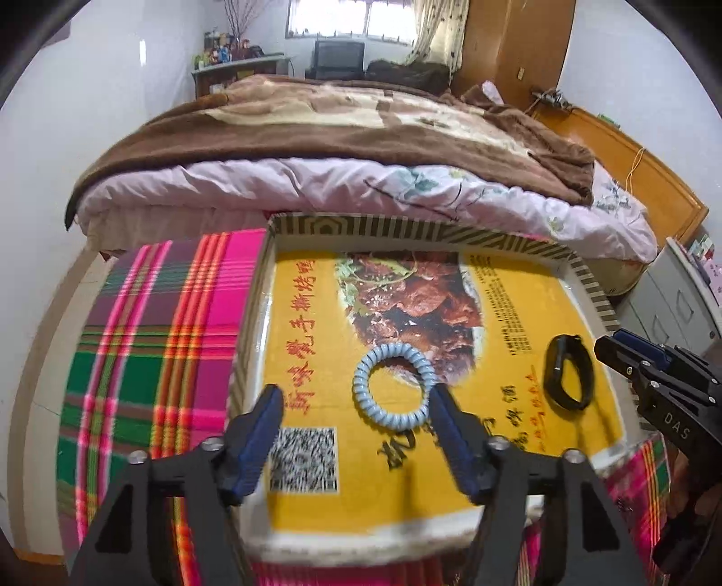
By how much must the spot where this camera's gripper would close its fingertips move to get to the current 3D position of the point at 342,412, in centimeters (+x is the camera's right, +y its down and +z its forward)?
(-0.9, 2.2, 2.4)

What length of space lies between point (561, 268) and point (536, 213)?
33.2cm

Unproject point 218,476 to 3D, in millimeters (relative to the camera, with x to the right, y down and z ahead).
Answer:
(-41, 47, 64)

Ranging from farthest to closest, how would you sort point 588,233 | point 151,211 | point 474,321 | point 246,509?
point 588,233 > point 151,211 > point 474,321 > point 246,509

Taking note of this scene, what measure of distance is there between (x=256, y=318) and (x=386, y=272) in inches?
4.37

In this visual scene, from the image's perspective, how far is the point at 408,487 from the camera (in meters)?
0.131

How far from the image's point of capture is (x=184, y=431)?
0.445 feet

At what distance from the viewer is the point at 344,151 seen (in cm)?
48.5

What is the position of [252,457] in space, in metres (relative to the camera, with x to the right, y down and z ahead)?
(-0.034, 0.046, 0.077)

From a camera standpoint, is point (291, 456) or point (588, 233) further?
point (588, 233)

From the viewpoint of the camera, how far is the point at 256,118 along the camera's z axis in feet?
1.874

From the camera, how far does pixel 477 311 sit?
21.0 centimetres

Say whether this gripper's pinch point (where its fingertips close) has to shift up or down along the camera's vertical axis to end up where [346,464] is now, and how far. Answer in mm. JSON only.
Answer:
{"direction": "down", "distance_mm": 47}

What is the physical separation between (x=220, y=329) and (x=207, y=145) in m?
0.503

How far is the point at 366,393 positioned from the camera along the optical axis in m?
0.155

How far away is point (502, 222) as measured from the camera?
48.9cm

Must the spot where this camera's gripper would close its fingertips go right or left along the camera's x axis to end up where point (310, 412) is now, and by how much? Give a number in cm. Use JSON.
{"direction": "left", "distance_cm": 2.7}

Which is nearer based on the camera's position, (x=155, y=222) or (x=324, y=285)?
(x=324, y=285)

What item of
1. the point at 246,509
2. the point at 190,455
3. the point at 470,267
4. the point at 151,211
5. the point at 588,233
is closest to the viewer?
the point at 190,455

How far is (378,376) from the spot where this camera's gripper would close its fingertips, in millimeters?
41

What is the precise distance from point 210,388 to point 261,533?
95mm

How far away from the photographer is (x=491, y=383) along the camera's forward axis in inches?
6.80

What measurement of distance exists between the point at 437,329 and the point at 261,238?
0.583ft

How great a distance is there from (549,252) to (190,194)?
1.863ft

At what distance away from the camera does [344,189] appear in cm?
44.5

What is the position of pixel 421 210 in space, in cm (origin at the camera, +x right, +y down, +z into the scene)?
(11.5, -19.1, 47.1)
